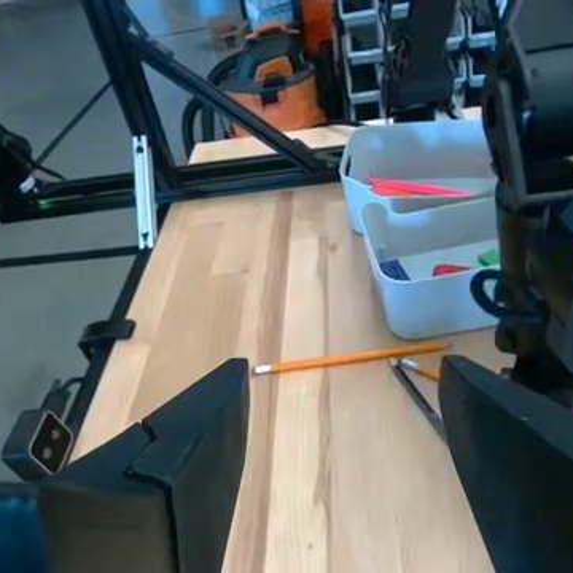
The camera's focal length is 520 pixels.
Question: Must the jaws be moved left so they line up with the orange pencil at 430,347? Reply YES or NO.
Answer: NO

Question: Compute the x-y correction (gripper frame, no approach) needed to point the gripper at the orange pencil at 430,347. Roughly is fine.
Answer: 0.11 m to the right; 0.16 m down

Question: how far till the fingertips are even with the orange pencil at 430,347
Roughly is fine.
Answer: 0.33 m

